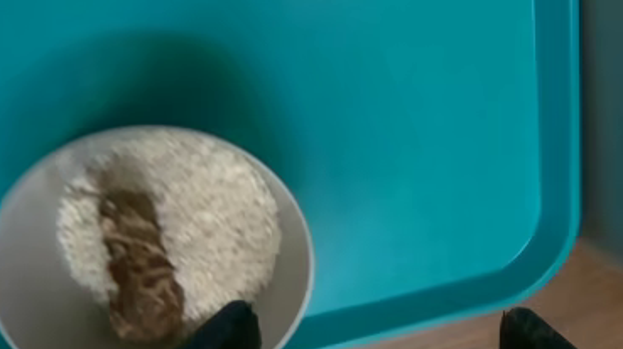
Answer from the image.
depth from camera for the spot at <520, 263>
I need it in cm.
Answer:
29.6
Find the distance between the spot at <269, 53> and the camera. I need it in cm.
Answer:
24.8
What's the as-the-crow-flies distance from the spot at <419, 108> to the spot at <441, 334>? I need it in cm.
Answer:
13.3
